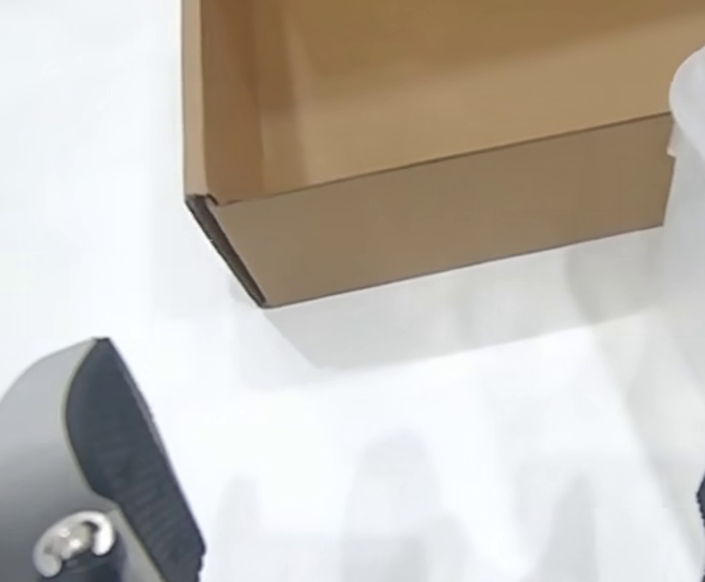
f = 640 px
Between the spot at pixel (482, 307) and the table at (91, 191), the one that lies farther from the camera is the table at (91, 191).
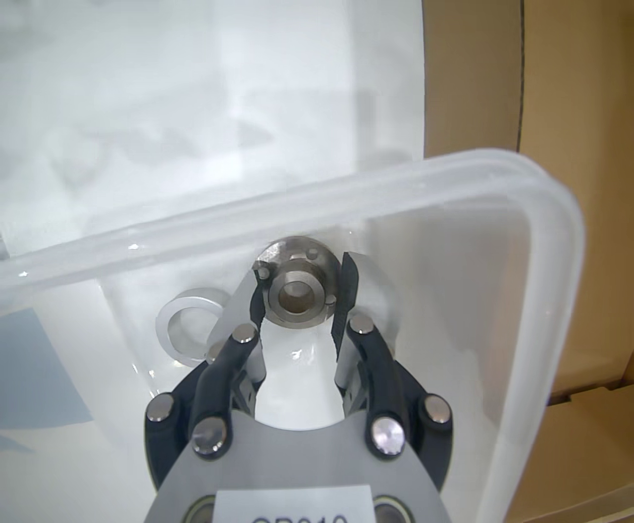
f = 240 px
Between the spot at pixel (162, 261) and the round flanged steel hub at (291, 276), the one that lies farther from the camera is the spot at pixel (162, 261).
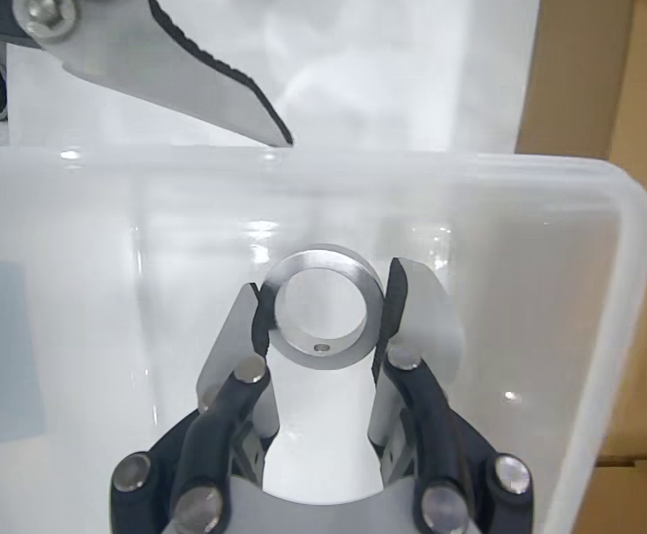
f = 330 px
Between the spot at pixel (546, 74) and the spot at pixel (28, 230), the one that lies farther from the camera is the spot at pixel (28, 230).
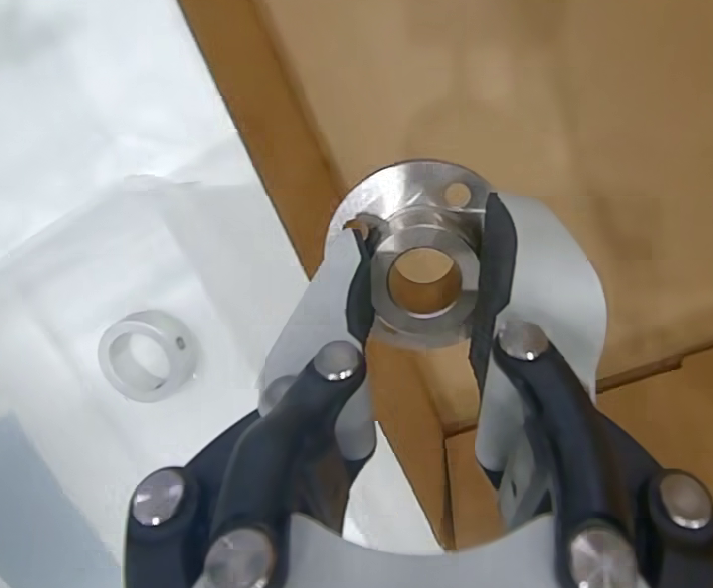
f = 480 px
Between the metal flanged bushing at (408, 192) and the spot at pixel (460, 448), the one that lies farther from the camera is the spot at pixel (460, 448).
